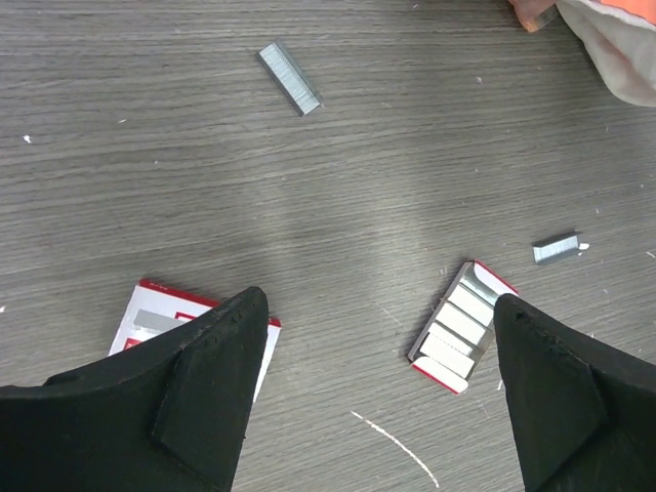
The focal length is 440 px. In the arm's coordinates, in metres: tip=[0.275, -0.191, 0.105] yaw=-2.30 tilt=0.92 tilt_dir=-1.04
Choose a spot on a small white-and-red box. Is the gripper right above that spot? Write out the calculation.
Small white-and-red box: pixel (163, 306)
Where the gripper would land: (316, 279)
Gap right in the picture ≈ -0.072 m
Gap up in the picture ≈ -0.009 m
Picture right, in the arm's axes = (cos(yaw), sin(yaw)) = (cos(-2.30), sin(-2.30)) = (-0.666, -0.746)
Picture up, in the arm's axes = (-sin(yaw), cos(yaw)) = (0.746, -0.666)
Move = gap right × picture right + gap up × picture up = -0.072 × (-0.666, -0.746) + (-0.009) × (0.746, -0.666) = (0.041, 0.060) m
Target = tip + move = (0.275, -0.191) + (0.041, 0.060) = (0.316, -0.131) m
Length of the move = √(0.041² + 0.060²) = 0.073 m
Lined up (within 0.02 m)? 0.073 ≥ 0.02, so no
